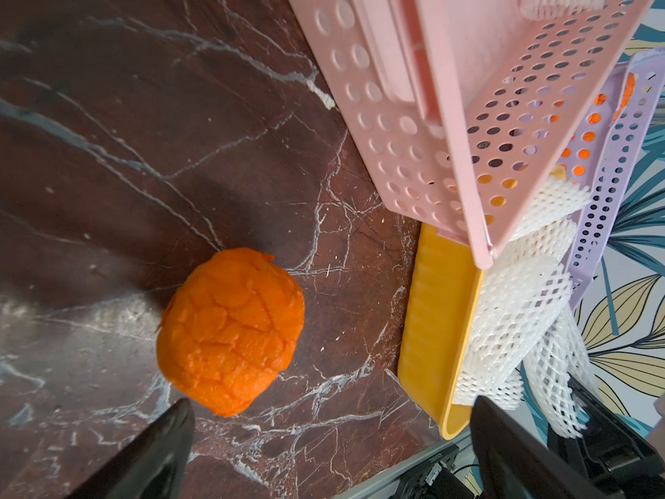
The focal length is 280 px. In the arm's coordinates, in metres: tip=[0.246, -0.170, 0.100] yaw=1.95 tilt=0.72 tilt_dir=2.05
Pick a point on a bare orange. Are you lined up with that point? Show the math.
Bare orange: pixel (231, 330)
Where the gripper would land if lowered straight down: (288, 361)
Offset right in the image ≈ -0.018 m
Offset up in the image ≈ 0.019 m
Image right, in the arm's axes = (cos(yaw), sin(yaw)) = (cos(1.95), sin(1.95)) = (-0.370, 0.929)
Image up, in the arm's axes = (-sin(yaw), cos(yaw)) = (-0.929, -0.370)
Move = offset right · image right + offset up · image up = -0.018 · (-0.370, 0.929) + 0.019 · (-0.929, -0.370) = (-0.011, -0.024) m
Goal = tip + move = (0.246, -0.170) + (-0.011, -0.024) = (0.235, -0.194) m
Length of the move = √((-0.011)² + (-0.024)²) = 0.026 m
Lined up (within 0.02 m)? 0.026 ≥ 0.02, so no
